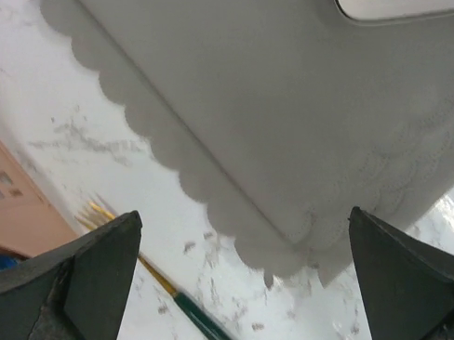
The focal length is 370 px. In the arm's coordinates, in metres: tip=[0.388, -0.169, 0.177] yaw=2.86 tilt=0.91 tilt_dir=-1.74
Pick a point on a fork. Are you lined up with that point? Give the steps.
Fork: pixel (94, 215)
Where the gripper would land if lowered vertically: (271, 200)
Offset right in the picture ≈ -0.159 m
Offset up in the picture ≈ -0.014 m
Picture right, in the arm's axes = (cos(yaw), sin(yaw)) = (cos(2.86), sin(2.86)) = (-0.961, 0.278)
Picture up, in the arm's axes = (-sin(yaw), cos(yaw)) = (-0.278, -0.961)
Move = offset right * picture right + offset up * picture up = -0.159 * (-0.961, 0.278) + (-0.014) * (-0.278, -0.961) = (0.157, -0.031) m
Goal = tip + move = (0.388, -0.169) + (0.157, -0.031) = (0.545, -0.200) m
Length of the move = sqrt(0.157^2 + (-0.031)^2) = 0.160 m
Lined up (within 0.02 m)? 0.160 >= 0.02, so no
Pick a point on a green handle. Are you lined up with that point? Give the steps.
Green handle: pixel (209, 328)
Where the gripper would land if lowered vertically: (271, 200)
Offset right in the picture ≈ -0.053 m
Offset up in the picture ≈ -0.110 m
Picture right, in the arm's axes = (cos(yaw), sin(yaw)) = (cos(2.86), sin(2.86)) = (-0.961, 0.278)
Picture up, in the arm's axes = (-sin(yaw), cos(yaw)) = (-0.278, -0.961)
Move = offset right * picture right + offset up * picture up = -0.053 * (-0.961, 0.278) + (-0.110) * (-0.278, -0.961) = (0.082, 0.091) m
Goal = tip + move = (0.388, -0.169) + (0.082, 0.091) = (0.470, -0.078) m
Length of the move = sqrt(0.082^2 + 0.091^2) = 0.122 m
Lined up (within 0.02 m)? 0.122 >= 0.02, so no
